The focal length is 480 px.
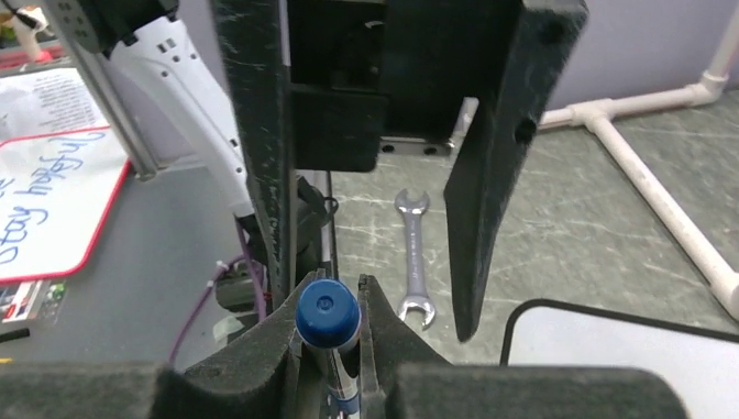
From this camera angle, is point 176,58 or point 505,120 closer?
point 505,120

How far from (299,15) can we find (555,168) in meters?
0.61

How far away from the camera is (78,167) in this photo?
80.3cm

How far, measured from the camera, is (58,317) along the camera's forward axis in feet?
1.95

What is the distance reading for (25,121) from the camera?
90.4cm

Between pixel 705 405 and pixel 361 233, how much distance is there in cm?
42.5

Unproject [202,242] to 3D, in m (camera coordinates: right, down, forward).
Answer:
(-0.234, 0.047, 0.663)

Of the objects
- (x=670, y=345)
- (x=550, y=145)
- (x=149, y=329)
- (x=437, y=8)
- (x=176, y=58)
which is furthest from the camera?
(x=550, y=145)

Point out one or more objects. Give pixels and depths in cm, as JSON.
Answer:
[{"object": "small red-rimmed board", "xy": [7, 211], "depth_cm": 73.9}]

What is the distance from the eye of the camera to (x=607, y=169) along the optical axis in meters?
0.69

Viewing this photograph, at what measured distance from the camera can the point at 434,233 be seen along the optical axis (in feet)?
2.08

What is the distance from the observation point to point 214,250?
0.65m

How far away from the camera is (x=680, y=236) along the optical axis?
1.876ft

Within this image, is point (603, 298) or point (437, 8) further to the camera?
point (603, 298)

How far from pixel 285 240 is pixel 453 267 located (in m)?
0.07

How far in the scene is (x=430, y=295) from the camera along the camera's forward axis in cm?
56.8

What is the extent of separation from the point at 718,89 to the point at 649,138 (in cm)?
14.0

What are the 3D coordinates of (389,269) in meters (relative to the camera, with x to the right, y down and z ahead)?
(0.025, 0.076, 0.600)
